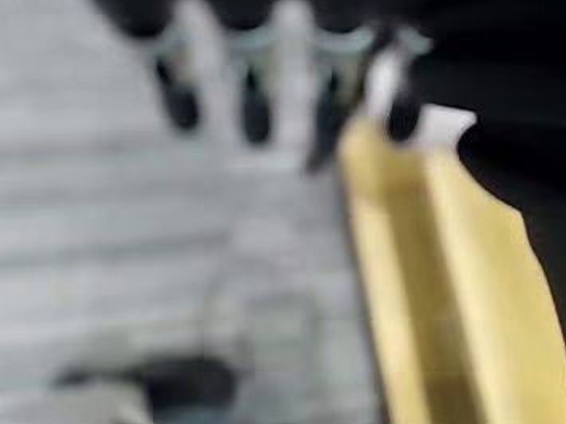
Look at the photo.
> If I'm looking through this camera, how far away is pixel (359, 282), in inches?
23.5
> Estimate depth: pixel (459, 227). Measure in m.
0.334
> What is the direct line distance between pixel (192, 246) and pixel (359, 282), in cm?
20.3
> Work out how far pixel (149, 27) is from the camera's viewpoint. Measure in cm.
11.4
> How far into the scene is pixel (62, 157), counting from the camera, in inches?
23.6
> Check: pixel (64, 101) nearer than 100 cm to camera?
Yes.
